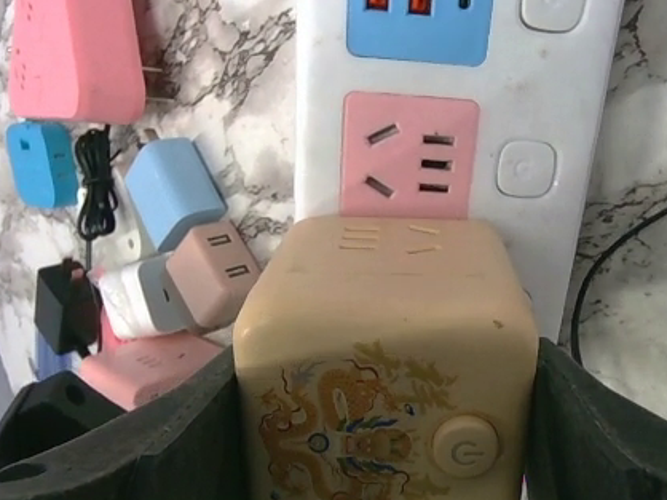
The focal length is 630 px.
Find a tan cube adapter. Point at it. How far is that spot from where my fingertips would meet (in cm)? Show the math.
Where the fingertips would meet: at (403, 352), depth ≈ 14.9 cm
Tan cube adapter: at (385, 333), depth ≈ 11.0 cm
Ahead = object depth − fingertip depth = 11.0 − 14.9 = -3.9 cm
Right of the fingertips ≈ -0.2 cm
Down from the fingertips ≈ -0.8 cm
Total distance = √(ahead² + right² + down²) = √((-3.9)² + (-0.2)² + (-0.8)²) = 4.0 cm
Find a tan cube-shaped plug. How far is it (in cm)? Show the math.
Pixel: (211, 269)
Edges: (182, 300), (245, 248)
Apparent size = √((245 − 182)² + (300 − 248)²) = 82 px
Real size ≈ 4.0 cm
Distance from the camera = focal length × real size ÷ apparent size = 630 × 4.0 ÷ 82 = 30.7 cm
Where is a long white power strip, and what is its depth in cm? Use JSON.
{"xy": [460, 5], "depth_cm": 13.9}
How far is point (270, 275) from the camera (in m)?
0.123
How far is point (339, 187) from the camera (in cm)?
15.5
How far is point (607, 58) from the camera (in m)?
0.145
